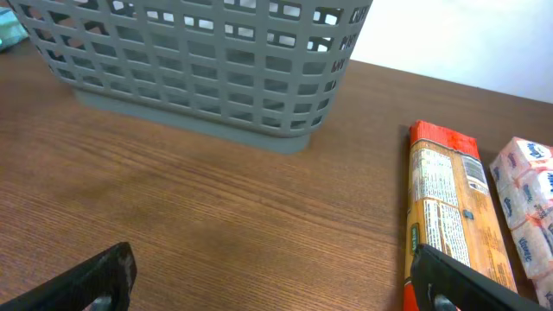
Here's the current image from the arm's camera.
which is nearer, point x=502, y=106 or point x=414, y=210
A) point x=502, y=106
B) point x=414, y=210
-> B
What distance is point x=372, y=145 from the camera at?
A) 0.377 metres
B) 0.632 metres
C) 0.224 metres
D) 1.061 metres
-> A
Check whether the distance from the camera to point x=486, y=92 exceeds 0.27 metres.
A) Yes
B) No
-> A
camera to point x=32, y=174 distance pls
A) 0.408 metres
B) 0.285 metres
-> B
